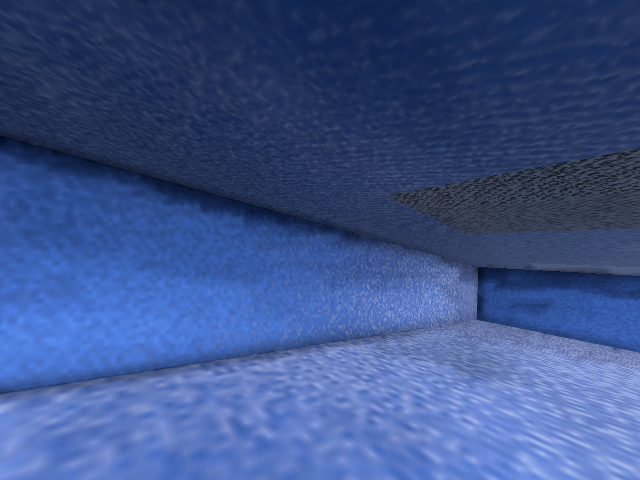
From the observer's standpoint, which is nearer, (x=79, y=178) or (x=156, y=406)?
(x=156, y=406)

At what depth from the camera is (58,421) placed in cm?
16.5

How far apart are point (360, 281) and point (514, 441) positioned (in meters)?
0.297

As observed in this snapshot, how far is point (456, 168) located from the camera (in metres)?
0.161

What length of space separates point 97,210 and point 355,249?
0.369 metres

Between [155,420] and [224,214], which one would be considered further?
[224,214]

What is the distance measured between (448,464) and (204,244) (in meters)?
0.297

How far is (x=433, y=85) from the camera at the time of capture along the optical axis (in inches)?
3.74

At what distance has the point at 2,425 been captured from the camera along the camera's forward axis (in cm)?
15.6

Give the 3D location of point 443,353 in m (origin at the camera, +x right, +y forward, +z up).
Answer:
(0.219, 0.424, -0.201)

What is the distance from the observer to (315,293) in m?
0.396

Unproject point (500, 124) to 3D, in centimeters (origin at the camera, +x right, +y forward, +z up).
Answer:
(8.5, 11.3, 5.5)

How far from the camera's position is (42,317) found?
20.2 centimetres

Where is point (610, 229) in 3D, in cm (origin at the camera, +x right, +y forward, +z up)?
(31.4, 25.9, 1.1)

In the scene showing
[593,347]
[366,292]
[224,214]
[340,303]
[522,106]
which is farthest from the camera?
[593,347]

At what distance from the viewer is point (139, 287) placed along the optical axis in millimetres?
245

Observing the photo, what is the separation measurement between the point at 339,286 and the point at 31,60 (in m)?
0.400

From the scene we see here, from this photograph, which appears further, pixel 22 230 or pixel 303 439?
pixel 22 230

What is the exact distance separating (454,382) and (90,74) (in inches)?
16.72

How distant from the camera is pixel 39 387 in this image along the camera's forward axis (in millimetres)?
199

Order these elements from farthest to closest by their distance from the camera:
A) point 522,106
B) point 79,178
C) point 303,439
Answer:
1. point 79,178
2. point 303,439
3. point 522,106

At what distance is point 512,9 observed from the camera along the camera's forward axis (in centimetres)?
6.6

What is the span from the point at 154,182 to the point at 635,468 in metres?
0.483
